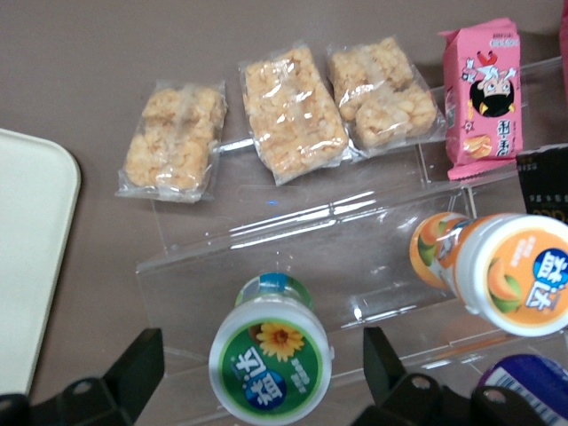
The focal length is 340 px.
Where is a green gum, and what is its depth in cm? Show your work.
Location: (269, 358)
Opposite edges: (222, 323), (328, 384)
Span in the image = √((328 - 222)² + (384 - 323)²) = 122 px
True span ≈ 5.4 cm
Depth = focal length · true span / span in the image = 340 · 5.4 / 122 = 15.0 cm
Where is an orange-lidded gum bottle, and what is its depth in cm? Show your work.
Location: (515, 271)
Opposite edges: (488, 320), (489, 216)
Span in the image = √((489 - 488)² + (320 - 216)²) = 104 px
True span ≈ 4.8 cm
Depth = focal length · true span / span in the image = 340 · 4.8 / 104 = 15.7 cm
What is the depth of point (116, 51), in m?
0.312
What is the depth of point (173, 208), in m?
0.315
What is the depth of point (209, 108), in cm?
28.1
